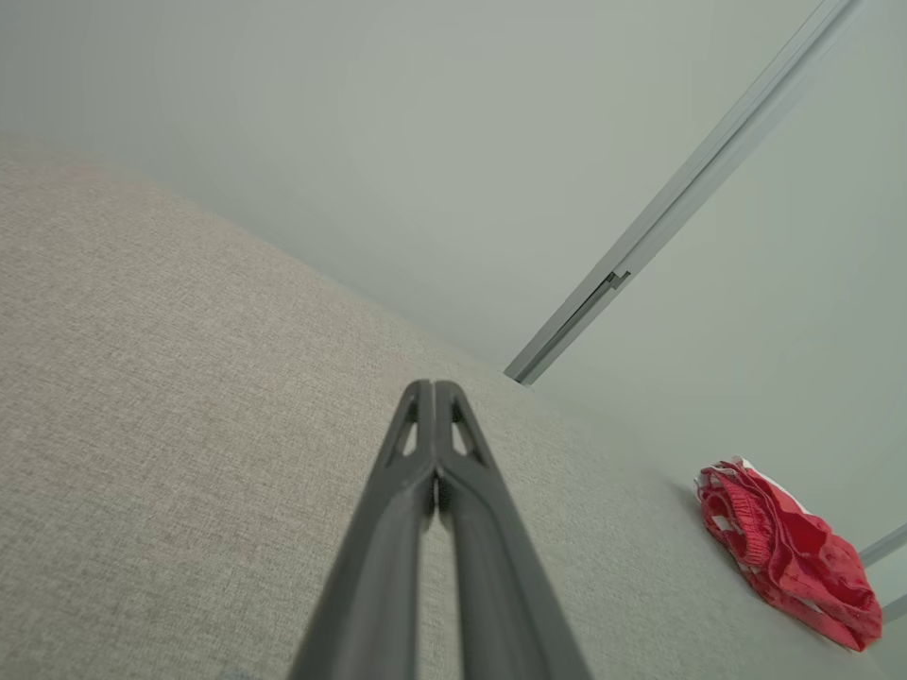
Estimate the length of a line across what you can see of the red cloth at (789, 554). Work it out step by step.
True size ≈ 8.8 cm
Endpoints: (757, 591), (821, 519)
Apparent size = √((821 - 757)² + (591 - 519)²) = 96 px
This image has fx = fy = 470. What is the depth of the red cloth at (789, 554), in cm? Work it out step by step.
Distance from the camera = focal length × true size / apparent size = 470 × 8.8 / 96 = 43.1 cm
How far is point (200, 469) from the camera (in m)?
0.20
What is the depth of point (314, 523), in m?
0.21
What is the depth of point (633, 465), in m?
0.49
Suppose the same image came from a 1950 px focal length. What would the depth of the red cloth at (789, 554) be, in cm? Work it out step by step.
Distance from the camera = focal length × true size / apparent size = 1950 × 8.8 / 96 = 178.8 cm
